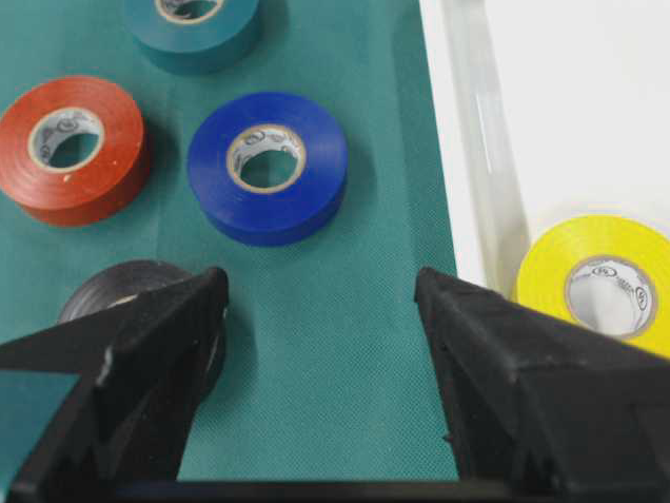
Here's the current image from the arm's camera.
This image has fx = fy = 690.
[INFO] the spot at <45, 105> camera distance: 33.5cm.
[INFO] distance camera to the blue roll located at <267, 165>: 33.7cm.
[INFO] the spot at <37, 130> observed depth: 33.0cm.
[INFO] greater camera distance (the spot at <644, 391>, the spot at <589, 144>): The spot at <589, 144>.
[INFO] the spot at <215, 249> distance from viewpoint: 32.0cm.
